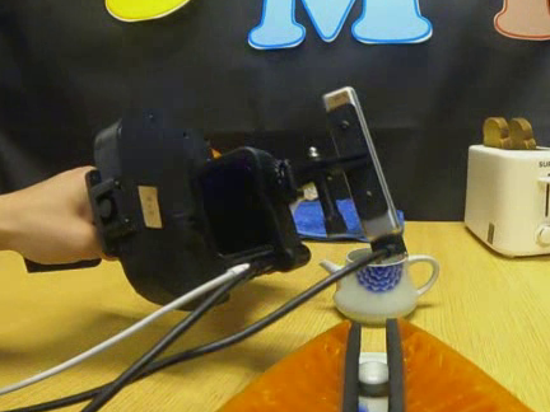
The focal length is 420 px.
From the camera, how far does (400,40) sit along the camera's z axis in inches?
26.10

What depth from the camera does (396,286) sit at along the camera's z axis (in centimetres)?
35.1

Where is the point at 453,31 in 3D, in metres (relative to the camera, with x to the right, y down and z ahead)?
(0.321, -0.365, 0.632)

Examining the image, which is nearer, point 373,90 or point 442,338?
point 442,338

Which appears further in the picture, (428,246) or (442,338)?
(428,246)

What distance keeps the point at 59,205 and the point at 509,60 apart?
0.75 m

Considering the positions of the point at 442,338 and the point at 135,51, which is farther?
the point at 135,51

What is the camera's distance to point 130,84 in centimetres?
84.3

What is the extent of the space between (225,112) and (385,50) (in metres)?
0.34

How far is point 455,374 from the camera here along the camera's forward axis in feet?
0.33

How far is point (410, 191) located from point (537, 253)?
304mm

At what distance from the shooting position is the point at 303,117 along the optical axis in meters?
0.75

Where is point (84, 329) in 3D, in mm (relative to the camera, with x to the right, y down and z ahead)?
(-189, 139, 347)

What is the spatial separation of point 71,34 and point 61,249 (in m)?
0.87

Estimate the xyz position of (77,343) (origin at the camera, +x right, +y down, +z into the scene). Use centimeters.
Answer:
(-18.6, 14.6, 32.0)

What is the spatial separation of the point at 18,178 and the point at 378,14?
965 millimetres

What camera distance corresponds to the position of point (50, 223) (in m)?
0.22

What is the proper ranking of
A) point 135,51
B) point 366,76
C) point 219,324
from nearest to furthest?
point 219,324, point 366,76, point 135,51

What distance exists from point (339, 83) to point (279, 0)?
0.764ft

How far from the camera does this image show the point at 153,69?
0.82 m

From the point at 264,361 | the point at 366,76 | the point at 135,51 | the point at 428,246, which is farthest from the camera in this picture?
the point at 135,51

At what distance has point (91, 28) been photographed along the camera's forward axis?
0.82 m

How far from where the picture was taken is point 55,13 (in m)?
0.82
